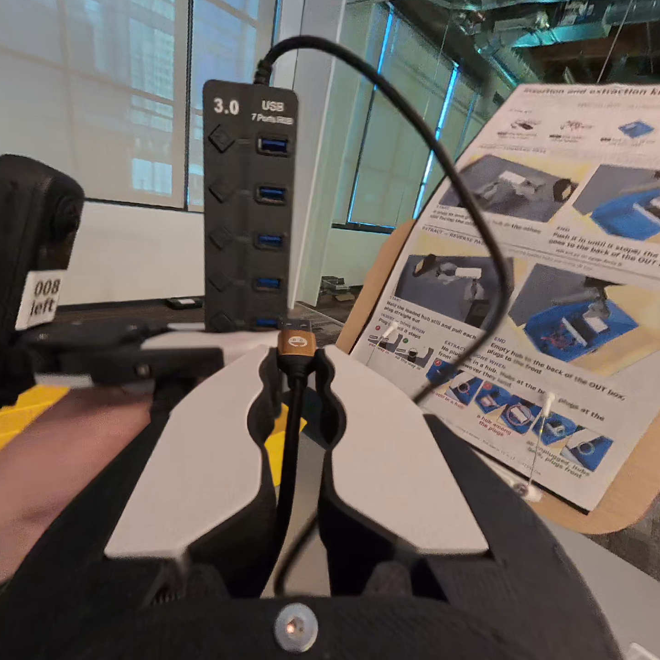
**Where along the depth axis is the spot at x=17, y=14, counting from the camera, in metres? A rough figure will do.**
2.0 m.

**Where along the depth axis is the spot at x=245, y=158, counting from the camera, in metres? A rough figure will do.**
0.2 m.

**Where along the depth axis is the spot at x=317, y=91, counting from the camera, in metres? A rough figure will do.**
3.2 m.

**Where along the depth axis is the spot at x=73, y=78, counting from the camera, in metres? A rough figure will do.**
2.3 m.

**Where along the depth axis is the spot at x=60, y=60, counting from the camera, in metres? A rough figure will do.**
2.2 m.

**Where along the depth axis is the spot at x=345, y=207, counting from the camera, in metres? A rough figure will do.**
4.5 m.

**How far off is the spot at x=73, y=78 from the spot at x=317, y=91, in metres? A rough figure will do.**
1.7 m.

